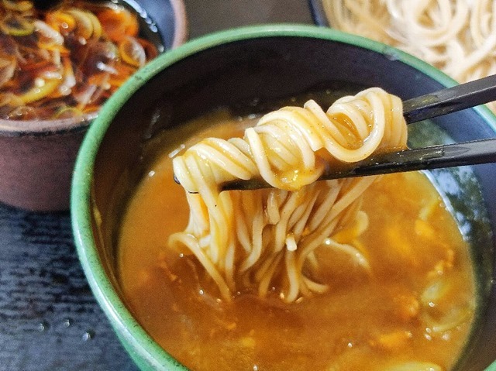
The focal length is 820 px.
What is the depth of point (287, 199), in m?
0.297
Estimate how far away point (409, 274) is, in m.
0.329
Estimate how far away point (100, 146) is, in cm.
29.4
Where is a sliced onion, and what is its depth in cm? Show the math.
Position in the image: (40, 91)
Edges: (22, 99), (61, 80)
Apparent size = √((61 − 22)² + (99 − 80)²) = 43 px
Physical size ≈ 2.0 cm
Distance = focal length × physical size / apparent size = 820 × 2.0 / 43 = 38.1 cm
